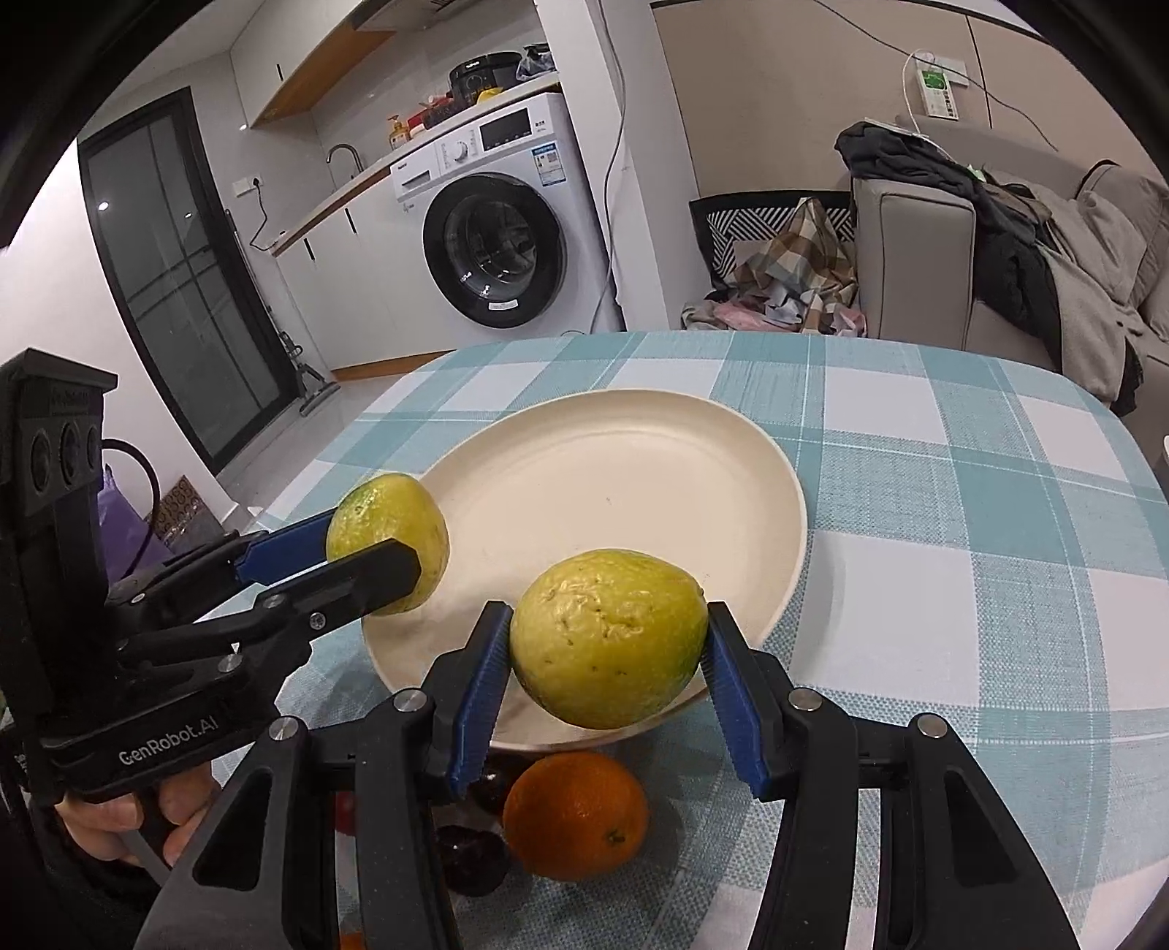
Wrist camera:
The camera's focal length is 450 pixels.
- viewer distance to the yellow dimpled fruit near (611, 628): 9.5 centimeters
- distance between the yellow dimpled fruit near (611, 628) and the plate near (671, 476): 13.3 centimeters
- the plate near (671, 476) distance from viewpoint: 21.8 centimeters
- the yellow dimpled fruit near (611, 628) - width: 4.6 centimeters
